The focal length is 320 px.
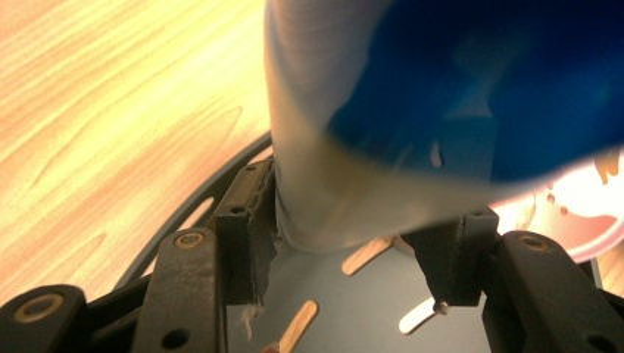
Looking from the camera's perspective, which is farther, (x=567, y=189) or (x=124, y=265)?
(x=124, y=265)

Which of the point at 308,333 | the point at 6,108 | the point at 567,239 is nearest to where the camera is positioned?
the point at 567,239

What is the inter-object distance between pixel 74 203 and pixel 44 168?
2.6cm

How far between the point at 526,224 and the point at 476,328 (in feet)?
0.279

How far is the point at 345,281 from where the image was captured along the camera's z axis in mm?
164

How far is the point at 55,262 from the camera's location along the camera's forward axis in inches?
6.20

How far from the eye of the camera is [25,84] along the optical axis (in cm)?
18.1

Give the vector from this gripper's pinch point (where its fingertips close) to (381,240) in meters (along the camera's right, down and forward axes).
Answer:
(0.028, 0.026, 0.057)

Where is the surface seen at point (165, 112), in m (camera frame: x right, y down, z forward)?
(-0.084, -0.037, 0.183)

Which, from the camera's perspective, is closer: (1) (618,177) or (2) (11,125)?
(1) (618,177)

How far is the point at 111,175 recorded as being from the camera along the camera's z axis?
0.561 ft

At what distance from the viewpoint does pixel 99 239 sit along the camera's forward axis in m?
0.162

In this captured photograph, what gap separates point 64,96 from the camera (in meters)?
0.181

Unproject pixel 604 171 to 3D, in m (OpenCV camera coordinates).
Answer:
(0.104, -0.002, 0.112)

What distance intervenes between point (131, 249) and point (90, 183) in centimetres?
4.3

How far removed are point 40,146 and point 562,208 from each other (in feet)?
0.799

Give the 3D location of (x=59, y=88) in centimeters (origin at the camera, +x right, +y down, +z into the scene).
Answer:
(-14.5, -5.1, 18.2)

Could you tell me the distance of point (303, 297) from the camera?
0.526ft

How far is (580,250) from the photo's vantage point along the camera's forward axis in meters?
0.105

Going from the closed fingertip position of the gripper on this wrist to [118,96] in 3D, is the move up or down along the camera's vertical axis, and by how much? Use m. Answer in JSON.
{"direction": "up", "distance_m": 0.054}

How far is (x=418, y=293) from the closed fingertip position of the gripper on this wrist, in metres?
0.087

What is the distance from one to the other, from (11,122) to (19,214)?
0.053 meters

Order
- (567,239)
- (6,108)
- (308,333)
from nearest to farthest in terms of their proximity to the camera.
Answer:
(567,239) → (308,333) → (6,108)

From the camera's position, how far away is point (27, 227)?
0.161 meters

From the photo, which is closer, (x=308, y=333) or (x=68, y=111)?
(x=308, y=333)

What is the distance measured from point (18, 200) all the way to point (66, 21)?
0.366 feet

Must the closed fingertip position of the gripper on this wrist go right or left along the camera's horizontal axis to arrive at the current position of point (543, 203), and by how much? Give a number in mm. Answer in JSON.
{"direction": "right", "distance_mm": 69}
